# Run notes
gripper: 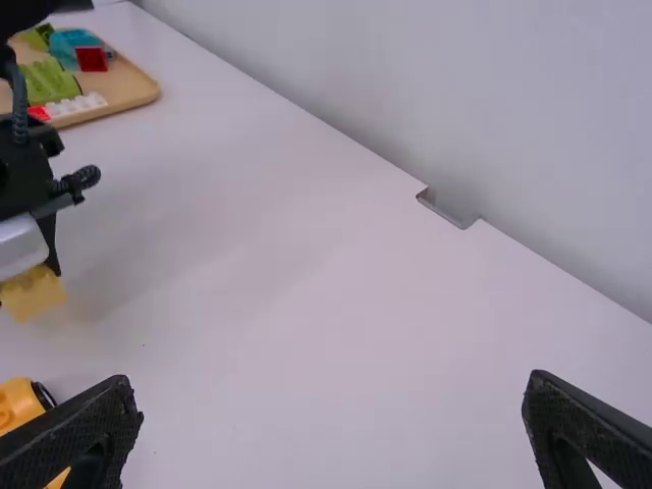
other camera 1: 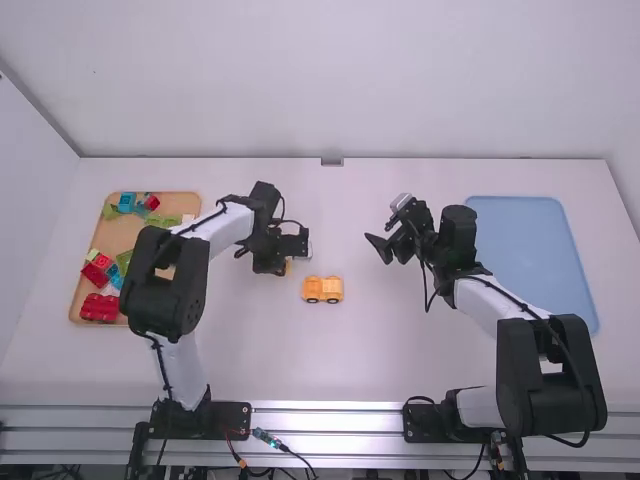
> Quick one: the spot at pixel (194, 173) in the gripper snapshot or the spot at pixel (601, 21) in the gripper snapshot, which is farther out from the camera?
spot at pixel (194, 173) in the gripper snapshot
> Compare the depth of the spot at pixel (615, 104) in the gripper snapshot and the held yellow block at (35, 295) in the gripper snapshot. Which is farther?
spot at pixel (615, 104) in the gripper snapshot
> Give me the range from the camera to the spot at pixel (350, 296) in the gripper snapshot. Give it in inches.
13.0
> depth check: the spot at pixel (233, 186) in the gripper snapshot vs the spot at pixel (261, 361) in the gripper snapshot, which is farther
spot at pixel (233, 186) in the gripper snapshot
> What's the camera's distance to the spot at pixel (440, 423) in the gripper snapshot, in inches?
10.4
